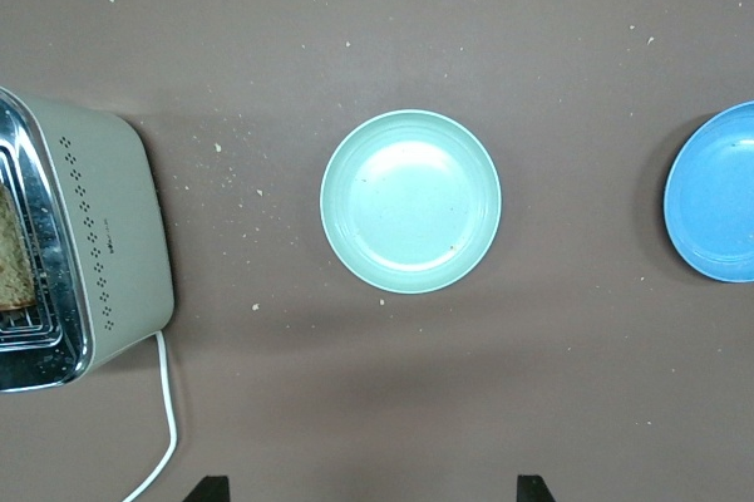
Treating the picture as a map oriented with south at the top, which is further south: the slice at (18, 295) or the toaster at (77, 180)? Return JSON.
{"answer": "the toaster"}
If the screen darkens row by row starting at the bottom, which of the toaster at (77, 180) or the slice at (18, 295) goes dark first? Return JSON.
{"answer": "the slice"}
Which thirds line would the slice at (18, 295) have to cross the centre of the frame to reach: left or right? Return JSON.
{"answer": "right"}
